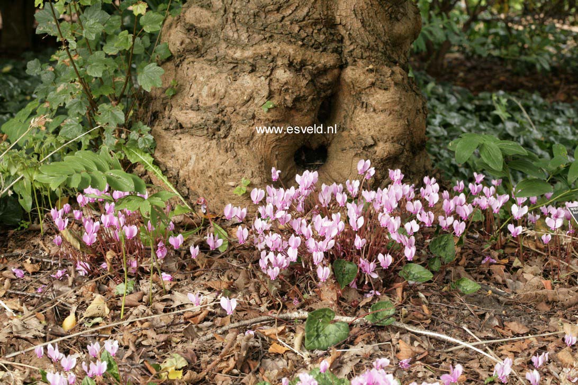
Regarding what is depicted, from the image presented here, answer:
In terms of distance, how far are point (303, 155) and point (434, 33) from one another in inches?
121

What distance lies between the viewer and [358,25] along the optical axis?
3303 mm

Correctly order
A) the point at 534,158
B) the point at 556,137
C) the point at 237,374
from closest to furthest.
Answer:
the point at 237,374 → the point at 534,158 → the point at 556,137

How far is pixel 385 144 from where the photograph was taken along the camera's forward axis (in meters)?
3.38

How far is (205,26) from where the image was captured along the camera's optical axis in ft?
10.8

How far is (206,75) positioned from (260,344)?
1.62 metres

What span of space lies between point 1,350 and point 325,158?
207 centimetres

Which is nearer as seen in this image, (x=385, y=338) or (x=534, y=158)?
(x=385, y=338)

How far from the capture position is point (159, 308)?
2.54 m

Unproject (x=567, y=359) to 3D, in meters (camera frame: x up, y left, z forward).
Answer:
(-0.68, -1.13, 2.29)

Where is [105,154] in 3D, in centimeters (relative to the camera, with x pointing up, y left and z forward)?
(18, 86, 264)

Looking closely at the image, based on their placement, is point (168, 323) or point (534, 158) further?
point (534, 158)

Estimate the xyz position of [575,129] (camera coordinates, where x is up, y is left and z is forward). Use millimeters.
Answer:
(628, -2865, 5664)

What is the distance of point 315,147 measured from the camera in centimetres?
348

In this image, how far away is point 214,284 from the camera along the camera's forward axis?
2.69 m

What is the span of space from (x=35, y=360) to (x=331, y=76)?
212 centimetres

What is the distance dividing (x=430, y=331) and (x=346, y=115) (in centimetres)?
151

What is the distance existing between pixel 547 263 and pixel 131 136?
2.39 m

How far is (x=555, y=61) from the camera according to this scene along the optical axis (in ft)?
26.1

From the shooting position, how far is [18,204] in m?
3.32

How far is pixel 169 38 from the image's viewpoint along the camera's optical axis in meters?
3.40

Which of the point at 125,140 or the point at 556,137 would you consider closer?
the point at 125,140

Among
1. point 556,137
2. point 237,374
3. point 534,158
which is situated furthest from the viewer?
point 556,137
